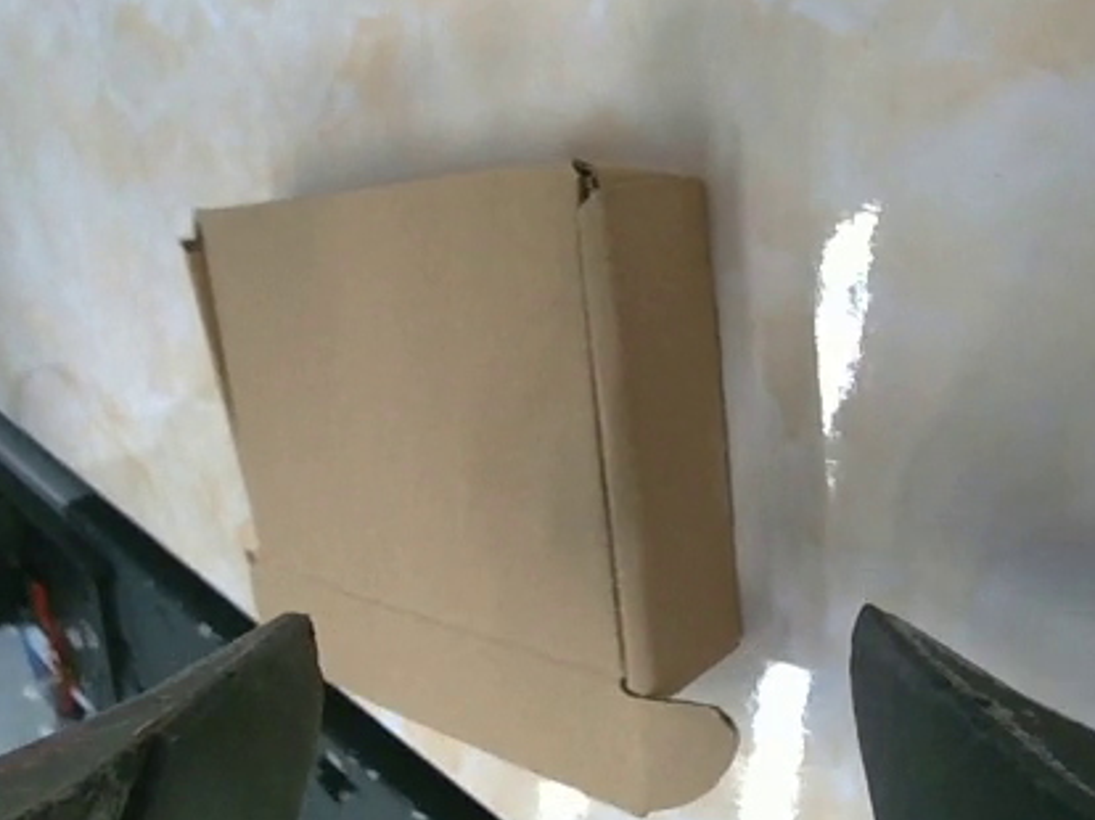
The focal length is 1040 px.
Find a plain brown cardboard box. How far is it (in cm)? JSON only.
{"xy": [469, 363], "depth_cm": 17.7}
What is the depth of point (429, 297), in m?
0.18
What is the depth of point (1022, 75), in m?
0.13
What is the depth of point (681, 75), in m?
0.16
